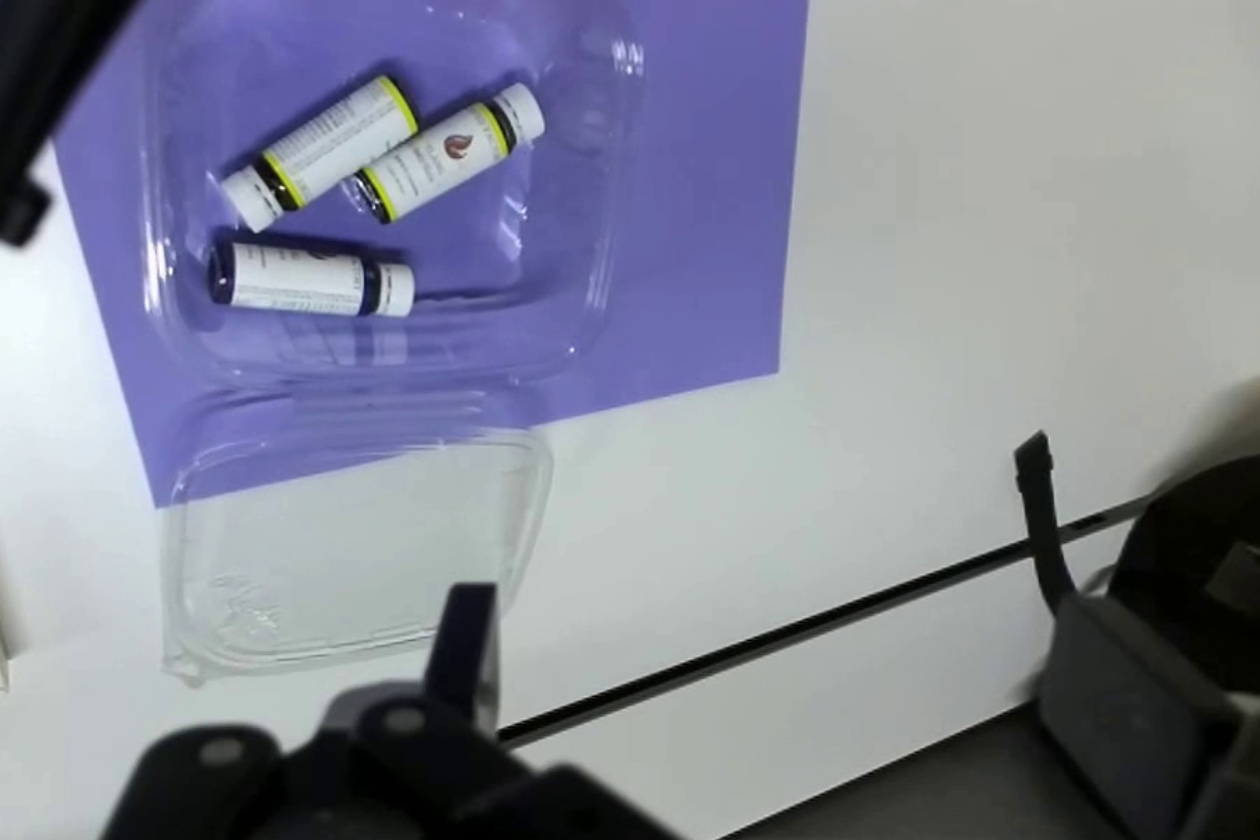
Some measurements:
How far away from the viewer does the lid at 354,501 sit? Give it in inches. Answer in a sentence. The lid at 354,501 appears at a camera distance of 19.1 inches.
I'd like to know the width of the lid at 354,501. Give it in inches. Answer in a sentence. The lid at 354,501 is roughly 7.1 inches across.
